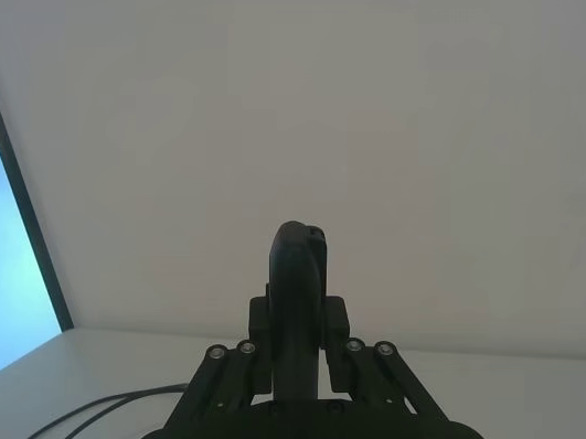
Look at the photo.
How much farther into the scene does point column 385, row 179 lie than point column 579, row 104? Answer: 9.2 cm.
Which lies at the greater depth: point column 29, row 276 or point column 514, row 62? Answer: Point column 29, row 276.
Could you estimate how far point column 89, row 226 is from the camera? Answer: 73.0 cm.
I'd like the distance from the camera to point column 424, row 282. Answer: 55.9 cm.
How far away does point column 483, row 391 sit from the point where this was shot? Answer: 47.4 cm.
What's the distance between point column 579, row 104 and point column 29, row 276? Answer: 92.5 cm.
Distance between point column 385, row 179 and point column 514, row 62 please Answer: 18.0 cm.
